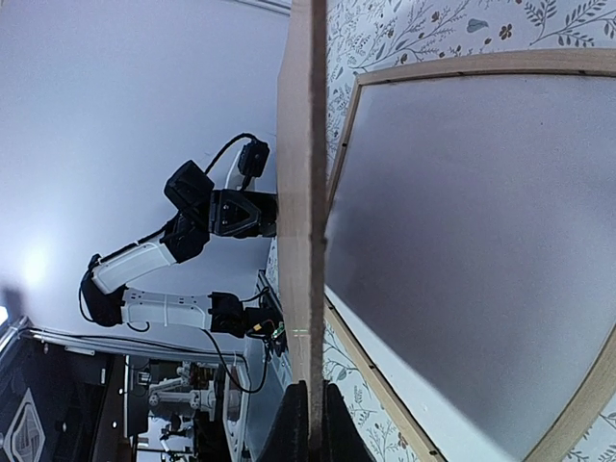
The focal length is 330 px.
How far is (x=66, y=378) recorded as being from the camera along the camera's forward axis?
32.87 inches

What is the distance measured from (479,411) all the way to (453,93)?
0.902 ft

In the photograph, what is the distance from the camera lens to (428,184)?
29.9 cm

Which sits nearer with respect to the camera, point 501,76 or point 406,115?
point 501,76

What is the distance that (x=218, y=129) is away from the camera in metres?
0.795

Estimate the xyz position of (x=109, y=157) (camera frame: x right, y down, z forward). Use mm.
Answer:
(-508, -183, 711)

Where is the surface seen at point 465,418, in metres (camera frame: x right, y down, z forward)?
(0.120, 0.146, 0.206)

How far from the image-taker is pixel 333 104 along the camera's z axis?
589 mm

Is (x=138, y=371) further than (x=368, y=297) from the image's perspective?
Yes

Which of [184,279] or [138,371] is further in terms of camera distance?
[138,371]

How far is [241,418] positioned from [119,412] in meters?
0.484

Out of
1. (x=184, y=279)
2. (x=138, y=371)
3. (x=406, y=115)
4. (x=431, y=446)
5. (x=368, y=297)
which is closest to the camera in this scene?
(x=431, y=446)

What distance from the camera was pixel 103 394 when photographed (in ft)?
2.974

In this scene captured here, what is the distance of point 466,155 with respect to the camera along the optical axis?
25.7 centimetres

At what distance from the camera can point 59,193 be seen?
0.680 m

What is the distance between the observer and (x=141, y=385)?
1004 mm

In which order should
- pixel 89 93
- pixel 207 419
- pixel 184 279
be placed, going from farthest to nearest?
pixel 207 419
pixel 184 279
pixel 89 93

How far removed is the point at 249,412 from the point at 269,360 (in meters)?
0.256

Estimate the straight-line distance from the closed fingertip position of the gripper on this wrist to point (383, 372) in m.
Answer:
0.253

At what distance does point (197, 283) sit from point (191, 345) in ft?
0.691

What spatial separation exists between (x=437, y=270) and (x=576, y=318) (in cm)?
13.5

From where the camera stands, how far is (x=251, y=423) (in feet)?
2.646

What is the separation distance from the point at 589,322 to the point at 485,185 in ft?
0.440

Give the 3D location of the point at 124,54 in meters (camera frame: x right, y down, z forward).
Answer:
(-0.470, -0.443, 0.658)

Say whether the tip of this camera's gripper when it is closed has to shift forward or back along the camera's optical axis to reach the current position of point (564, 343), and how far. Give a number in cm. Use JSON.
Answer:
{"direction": "forward", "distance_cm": 5.6}

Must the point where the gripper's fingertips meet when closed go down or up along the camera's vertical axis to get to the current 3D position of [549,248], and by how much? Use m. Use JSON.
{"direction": "up", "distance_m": 0.040}

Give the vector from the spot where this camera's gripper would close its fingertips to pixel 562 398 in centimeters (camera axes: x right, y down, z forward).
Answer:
(15.2, 5.0, 4.6)
